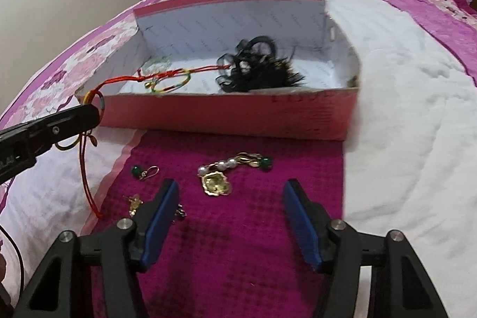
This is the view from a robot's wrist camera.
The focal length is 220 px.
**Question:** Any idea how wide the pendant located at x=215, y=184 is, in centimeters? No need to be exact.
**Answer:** 2 cm

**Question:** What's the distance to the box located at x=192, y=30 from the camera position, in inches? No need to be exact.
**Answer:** 11 in

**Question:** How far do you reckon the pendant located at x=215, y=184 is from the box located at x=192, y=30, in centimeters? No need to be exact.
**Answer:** 22 cm

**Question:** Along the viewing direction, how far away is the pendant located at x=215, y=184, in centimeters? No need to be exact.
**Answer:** 14 cm

